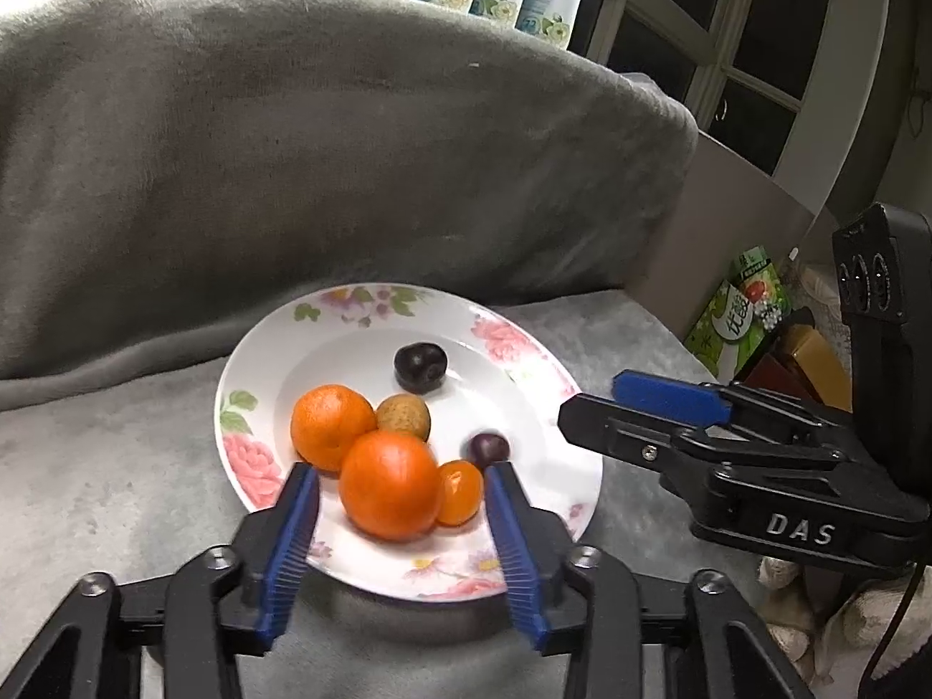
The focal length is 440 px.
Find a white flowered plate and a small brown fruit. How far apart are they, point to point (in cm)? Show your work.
White flowered plate: at (504, 383), depth: about 23.8 cm
Small brown fruit: at (404, 412), depth: about 19.1 cm
Offset in the image plane: about 5.6 cm
Depth offset = 23.8 - 19.1 = 4.7 cm
Total distance = sqrt(offset in the image plane^2 + depth offset^2) = sqrt(5.6^2 + 4.7^2) = 7.3 cm
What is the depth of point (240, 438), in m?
0.167
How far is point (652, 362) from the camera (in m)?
0.309
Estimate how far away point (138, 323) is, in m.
0.200
